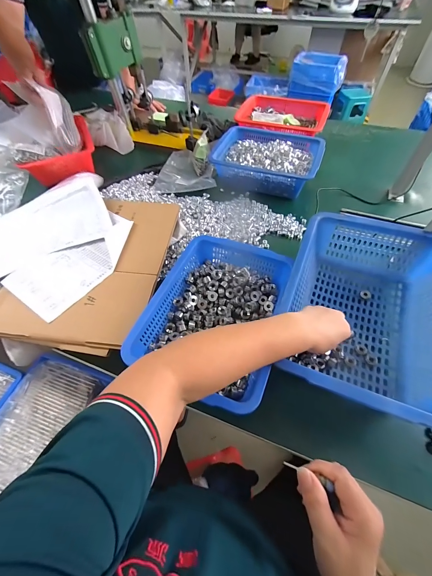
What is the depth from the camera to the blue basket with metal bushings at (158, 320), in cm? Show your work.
Edges: (256, 246), (203, 403)
Physical size parallel to the image plane: about 32.1 cm
Apparent size = sqrt((256 - 203)^2 + (403 - 246)^2) = 166 px
Focal length: about 250 px
Depth = focal length * physical size / apparent size = 250 * 32.1 / 166 = 48.3 cm
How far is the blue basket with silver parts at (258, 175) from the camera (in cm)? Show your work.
Edges: (209, 155), (318, 170)
Physical size parallel to the image plane: about 35.2 cm
Apparent size = sqrt((318 - 209)^2 + (170 - 155)^2) = 110 px
Depth = focal length * physical size / apparent size = 250 * 35.2 / 110 = 80.0 cm
